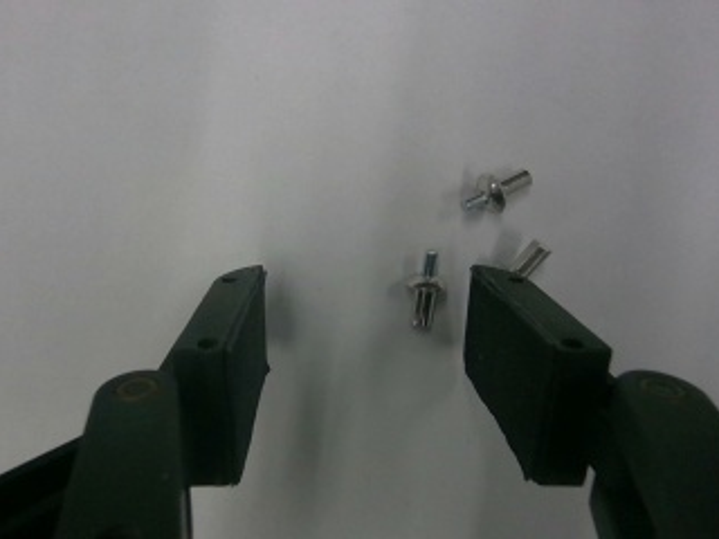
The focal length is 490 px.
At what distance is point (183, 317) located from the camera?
4.43 inches

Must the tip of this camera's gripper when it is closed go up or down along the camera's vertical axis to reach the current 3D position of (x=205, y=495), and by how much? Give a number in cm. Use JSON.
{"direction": "down", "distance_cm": 4.7}

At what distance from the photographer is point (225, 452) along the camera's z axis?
0.066m

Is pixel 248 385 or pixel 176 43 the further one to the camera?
pixel 176 43

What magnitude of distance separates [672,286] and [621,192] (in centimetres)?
2.6

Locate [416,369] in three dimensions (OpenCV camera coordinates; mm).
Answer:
(13, 24, 116)

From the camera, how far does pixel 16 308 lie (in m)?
0.111

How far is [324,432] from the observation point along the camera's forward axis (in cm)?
11.6

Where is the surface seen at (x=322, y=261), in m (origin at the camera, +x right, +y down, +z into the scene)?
(-0.009, -0.002, 0.113)

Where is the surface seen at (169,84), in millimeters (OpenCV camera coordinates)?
(-44, -43, 109)

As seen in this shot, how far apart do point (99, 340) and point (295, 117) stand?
7.0 centimetres

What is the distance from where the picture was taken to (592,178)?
0.116 meters

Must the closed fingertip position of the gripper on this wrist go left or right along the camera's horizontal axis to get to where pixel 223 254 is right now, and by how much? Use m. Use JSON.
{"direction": "left", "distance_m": 0.034}

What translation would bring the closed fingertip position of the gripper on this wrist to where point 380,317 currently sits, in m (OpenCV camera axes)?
(0.003, 0.004, 0.001)

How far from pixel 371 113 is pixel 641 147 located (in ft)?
0.205

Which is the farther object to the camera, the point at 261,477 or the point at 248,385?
the point at 261,477

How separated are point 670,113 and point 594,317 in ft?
0.164

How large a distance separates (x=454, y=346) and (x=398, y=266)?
0.023 metres

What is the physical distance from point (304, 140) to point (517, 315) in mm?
62

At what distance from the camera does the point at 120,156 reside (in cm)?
11.0

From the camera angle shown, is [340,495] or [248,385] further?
[340,495]

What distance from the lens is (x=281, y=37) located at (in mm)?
110

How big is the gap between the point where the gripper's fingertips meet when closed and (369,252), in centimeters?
1.2

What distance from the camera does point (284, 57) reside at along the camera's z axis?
110 millimetres

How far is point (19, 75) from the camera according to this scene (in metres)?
0.107
